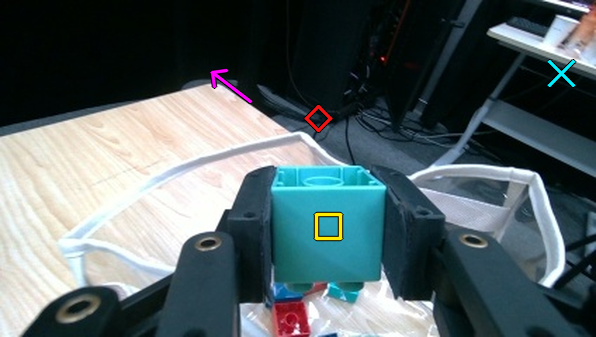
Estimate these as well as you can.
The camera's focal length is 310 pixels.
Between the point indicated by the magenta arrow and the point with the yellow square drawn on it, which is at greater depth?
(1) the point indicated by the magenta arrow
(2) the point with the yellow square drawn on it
(1) the point indicated by the magenta arrow
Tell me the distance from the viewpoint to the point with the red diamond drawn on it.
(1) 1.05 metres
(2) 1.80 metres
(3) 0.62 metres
(2) 1.80 metres
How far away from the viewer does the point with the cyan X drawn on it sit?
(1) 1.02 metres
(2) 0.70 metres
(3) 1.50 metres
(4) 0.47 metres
(3) 1.50 metres
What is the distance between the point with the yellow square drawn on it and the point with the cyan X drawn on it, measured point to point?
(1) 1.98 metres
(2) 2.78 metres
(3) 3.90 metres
(1) 1.98 metres
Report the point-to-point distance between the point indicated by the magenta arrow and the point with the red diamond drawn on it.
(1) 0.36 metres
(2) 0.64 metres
(2) 0.64 metres
